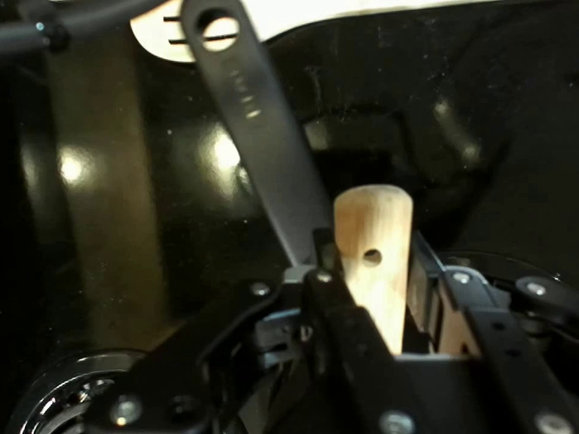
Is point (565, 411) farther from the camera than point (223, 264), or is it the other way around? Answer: point (223, 264)
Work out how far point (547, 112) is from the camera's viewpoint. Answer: about 272 mm
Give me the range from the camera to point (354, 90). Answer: about 280 mm
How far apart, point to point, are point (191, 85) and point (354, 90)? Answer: about 105 mm
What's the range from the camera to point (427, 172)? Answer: about 282 mm
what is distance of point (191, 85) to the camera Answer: about 287 mm
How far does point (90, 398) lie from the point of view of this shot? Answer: about 314 mm
